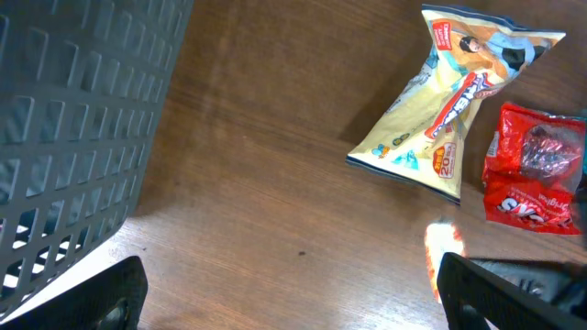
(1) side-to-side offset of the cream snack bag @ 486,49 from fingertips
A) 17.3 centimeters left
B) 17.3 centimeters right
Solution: B) 17.3 centimeters right
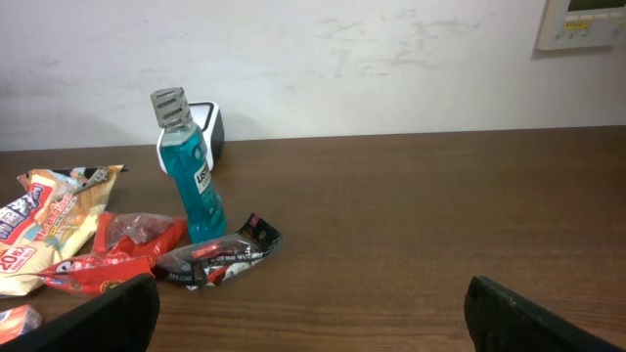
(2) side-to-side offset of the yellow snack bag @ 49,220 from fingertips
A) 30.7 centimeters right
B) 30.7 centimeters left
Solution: B) 30.7 centimeters left
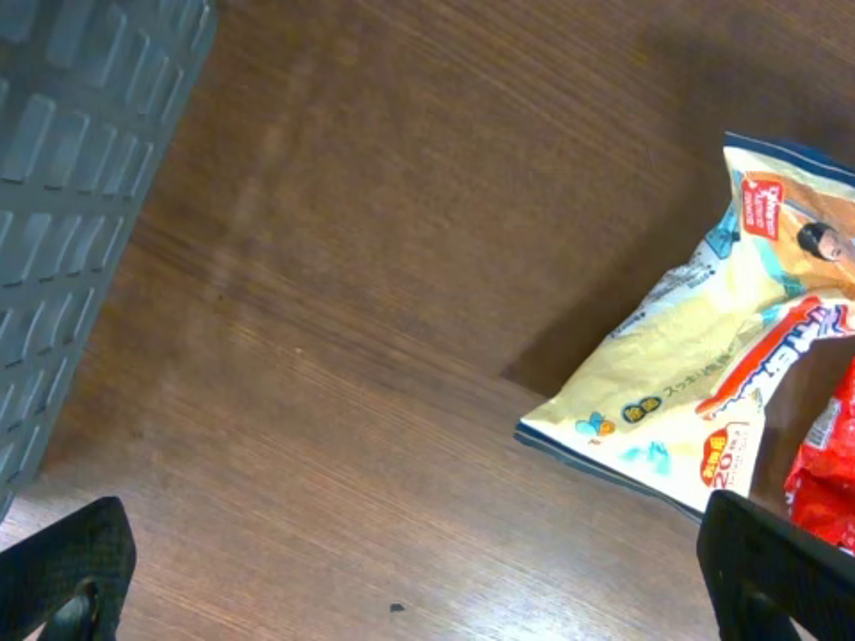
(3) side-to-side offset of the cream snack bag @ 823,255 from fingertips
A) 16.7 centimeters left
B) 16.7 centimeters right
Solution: B) 16.7 centimeters right
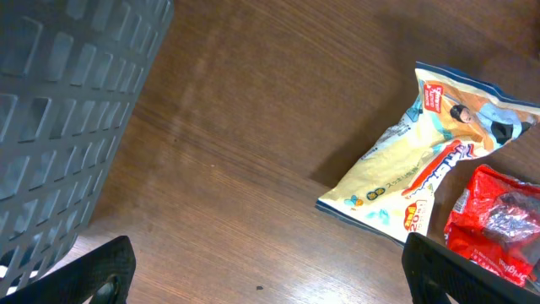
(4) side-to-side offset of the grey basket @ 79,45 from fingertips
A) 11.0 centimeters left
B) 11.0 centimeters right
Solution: A) 11.0 centimeters left
